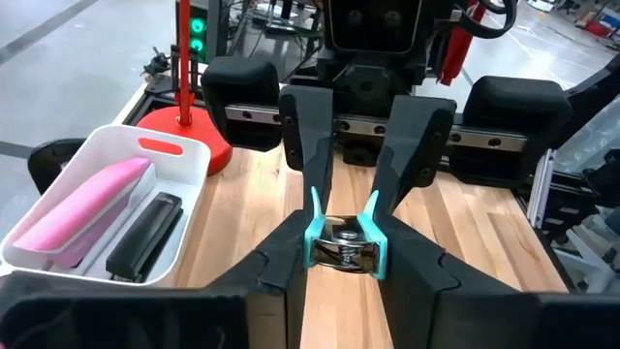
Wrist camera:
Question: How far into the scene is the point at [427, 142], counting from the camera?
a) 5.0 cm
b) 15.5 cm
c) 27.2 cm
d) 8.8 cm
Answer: b)

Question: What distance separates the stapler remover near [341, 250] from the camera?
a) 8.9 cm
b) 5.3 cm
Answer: a)

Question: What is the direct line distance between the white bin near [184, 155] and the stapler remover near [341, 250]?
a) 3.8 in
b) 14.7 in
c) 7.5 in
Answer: b)

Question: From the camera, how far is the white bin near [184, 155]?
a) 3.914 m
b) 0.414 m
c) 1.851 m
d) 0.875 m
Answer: b)

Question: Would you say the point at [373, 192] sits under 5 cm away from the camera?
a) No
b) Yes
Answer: a)

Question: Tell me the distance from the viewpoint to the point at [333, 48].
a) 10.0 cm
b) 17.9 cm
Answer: b)

